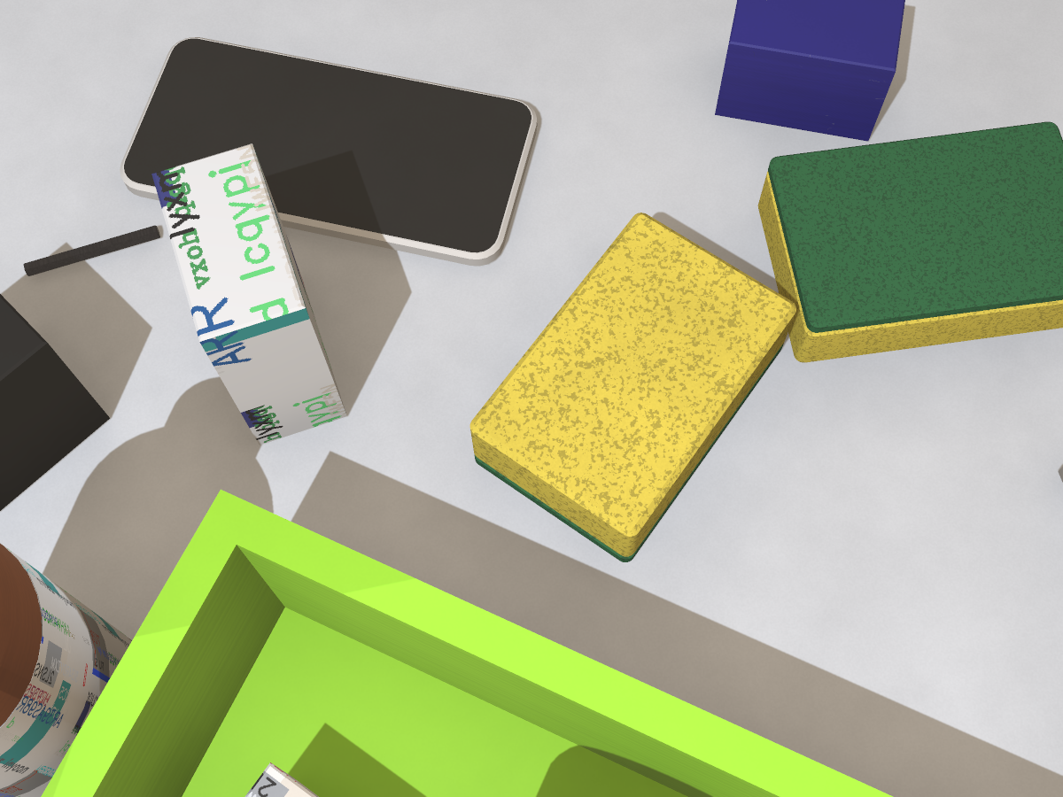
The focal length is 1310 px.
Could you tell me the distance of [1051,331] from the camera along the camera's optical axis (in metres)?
0.467

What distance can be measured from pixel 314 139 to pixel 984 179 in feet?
0.800

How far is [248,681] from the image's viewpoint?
420 millimetres

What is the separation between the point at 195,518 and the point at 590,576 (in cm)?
13.5

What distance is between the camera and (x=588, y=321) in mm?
435

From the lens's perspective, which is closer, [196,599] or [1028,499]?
[196,599]

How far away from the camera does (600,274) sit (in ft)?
1.450

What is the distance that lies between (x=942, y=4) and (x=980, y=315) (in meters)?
0.152

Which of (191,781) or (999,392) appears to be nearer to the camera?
(191,781)

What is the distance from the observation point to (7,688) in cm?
29.9

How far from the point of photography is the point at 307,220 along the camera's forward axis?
1.576 feet

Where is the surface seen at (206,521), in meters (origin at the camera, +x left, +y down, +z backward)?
(0.091, 0.034, -0.366)

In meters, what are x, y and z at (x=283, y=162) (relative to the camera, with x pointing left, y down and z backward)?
(0.093, -0.088, -0.490)

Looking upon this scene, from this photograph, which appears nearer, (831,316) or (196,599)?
(196,599)

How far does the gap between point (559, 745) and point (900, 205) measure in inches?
8.52

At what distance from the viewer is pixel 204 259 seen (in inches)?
15.20

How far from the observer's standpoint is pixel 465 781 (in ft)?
1.335
